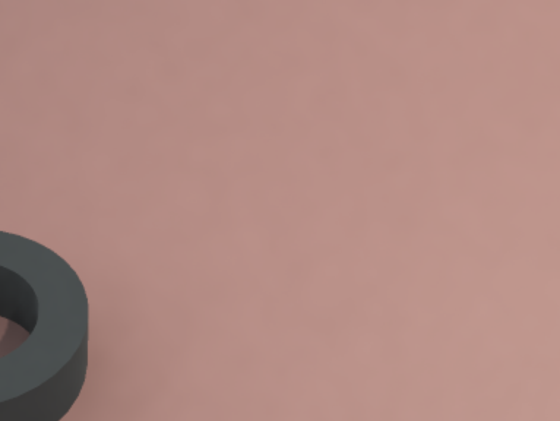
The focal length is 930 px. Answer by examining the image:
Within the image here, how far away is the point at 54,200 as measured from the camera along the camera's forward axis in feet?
0.895

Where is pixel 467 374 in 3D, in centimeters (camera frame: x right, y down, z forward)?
(5.1, 4.5, 24.9)

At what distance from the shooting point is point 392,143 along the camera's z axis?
0.321 metres

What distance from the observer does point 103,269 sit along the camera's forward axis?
256 mm

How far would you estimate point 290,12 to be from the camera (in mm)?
374

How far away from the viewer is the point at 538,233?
0.298 meters

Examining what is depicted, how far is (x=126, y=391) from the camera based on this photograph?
0.747 feet

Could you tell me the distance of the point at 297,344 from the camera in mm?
247

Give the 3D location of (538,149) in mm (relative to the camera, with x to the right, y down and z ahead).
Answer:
(94, -22, 333)

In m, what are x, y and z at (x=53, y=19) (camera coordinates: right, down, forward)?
(-0.080, -0.068, 0.341)

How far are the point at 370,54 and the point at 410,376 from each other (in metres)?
0.156

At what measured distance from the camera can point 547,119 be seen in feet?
1.145

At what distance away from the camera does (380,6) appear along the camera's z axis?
39.0 centimetres
